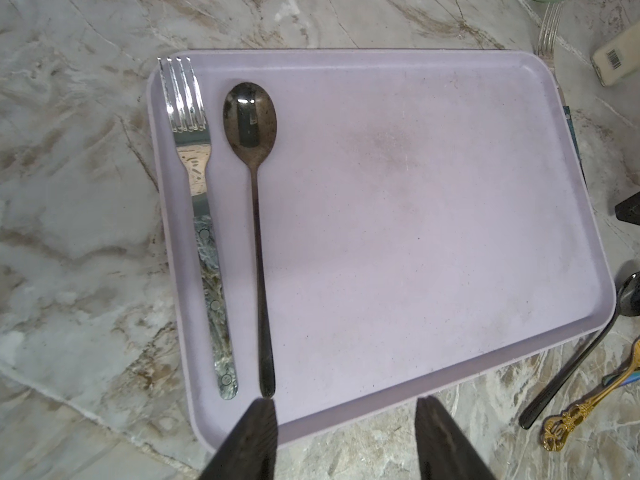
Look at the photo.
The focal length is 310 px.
Moving the silver fork located at x=189, y=125 the greatest distance sideways to touch a side border, which border, left or right, would it touch?
(A) right (B) left
Answer:
A
If the lilac tray located at x=436, y=270 were dragged vertically to the bottom of the photo, would the bottom-right quarter contain it?
(A) yes (B) no
Answer:
A
